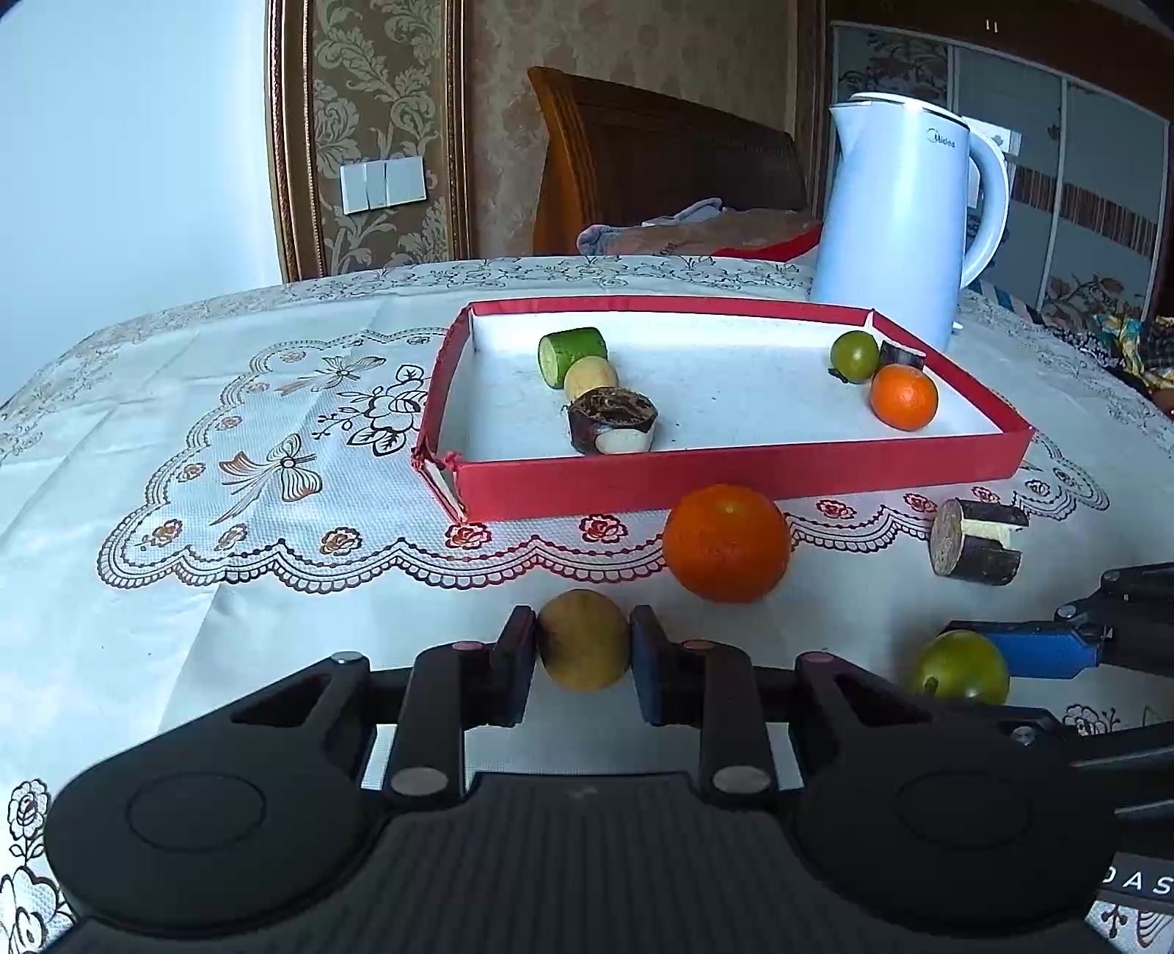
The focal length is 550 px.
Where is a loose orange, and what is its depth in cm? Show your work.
Location: (727, 541)
Edge pixels: (665, 524), (788, 563)
Size in the image = √((788 - 665)² + (563 - 524)²) = 129 px
True size ≈ 4.4 cm
Distance = focal length × true size / size in the image = 550 × 4.4 / 129 = 18.8 cm
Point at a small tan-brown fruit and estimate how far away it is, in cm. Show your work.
Location: (584, 641)
Edge pixels: (584, 589), (584, 692)
Size in the image = 692 - 589 = 103 px
True size ≈ 2.8 cm
Distance = focal length × true size / size in the image = 550 × 2.8 / 103 = 15.0 cm
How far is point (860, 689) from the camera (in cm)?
8.2
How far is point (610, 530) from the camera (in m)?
0.215
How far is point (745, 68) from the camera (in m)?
1.686
